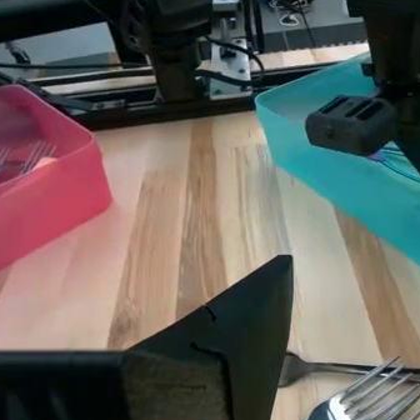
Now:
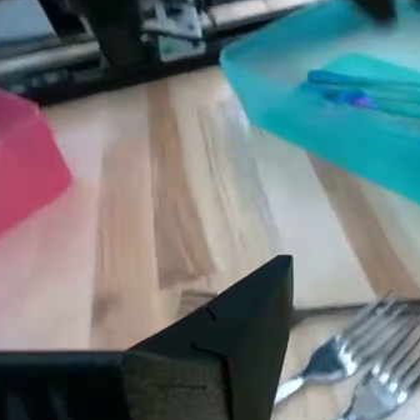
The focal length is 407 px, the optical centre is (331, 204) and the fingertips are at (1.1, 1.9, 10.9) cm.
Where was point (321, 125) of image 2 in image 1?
[344, 179]
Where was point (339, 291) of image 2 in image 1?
[347, 349]
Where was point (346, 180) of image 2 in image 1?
[368, 239]
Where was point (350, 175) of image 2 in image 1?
[371, 234]
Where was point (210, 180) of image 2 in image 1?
[238, 220]
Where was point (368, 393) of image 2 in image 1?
out of view
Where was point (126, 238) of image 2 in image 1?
[153, 264]
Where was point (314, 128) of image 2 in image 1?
[337, 181]
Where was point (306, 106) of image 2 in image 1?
[334, 162]
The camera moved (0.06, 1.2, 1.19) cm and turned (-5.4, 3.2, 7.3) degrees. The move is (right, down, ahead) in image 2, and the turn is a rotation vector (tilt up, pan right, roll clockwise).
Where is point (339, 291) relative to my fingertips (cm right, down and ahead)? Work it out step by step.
Match in image 1: (347, 349)
Lens distortion: small, but the shift is too small to rely on once the turn is undone
Depth by eye ≈ 26.1 cm
Right of the camera = (x − centre x) × depth ÷ focal length = (339 − 331) × 26.1 ÷ 407 = 0.5 cm
Down from the camera = (y − centre y) × depth ÷ focal length = (291 − 204) × 26.1 ÷ 407 = 5.6 cm
Offset = (right, down, depth) − fingertips = (0.5, 5.6, 26.1) − (1.1, 1.9, 10.9) = (-0.6, 3.7, 15.2) cm
Would the fingertips close on that exact spot? no
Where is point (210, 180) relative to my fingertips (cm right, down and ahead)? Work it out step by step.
Match in image 1: (238, 220)
Lens distortion: small
Without the rotation = (238, 220) rotated by (5.4, -3.2, -7.3) degrees = (214, 195)
Shift in y = 195 − 180 = 15 px
Pixels from centre = 195 − 204 = -9 px
Depth = (focal length × move down − pixels from centre × move ahead) ÷ shift = (407 × 1.2 − (-9) × 1.19) ÷ 15 = (488.4 − (-10.71)) ÷ 15 = 499.11 ÷ 15 = 33.3 cm
Right of the camera = (x − centre x) × depth ÷ focal length = (210 − 331) × 33.3 ÷ 407 = -9.9 cm
Down from the camera = (y − centre y) × depth ÷ focal length = (180 − 204) × 33.3 ÷ 407 = -2.0 cm
Offset = (right, down, depth) − fingertips = (-9.9, -2.0, 33.3) − (1.1, 1.9, 10.9) = (-11.0, -3.9, 22.4) cm
Would the fingertips close on that exact spot? no
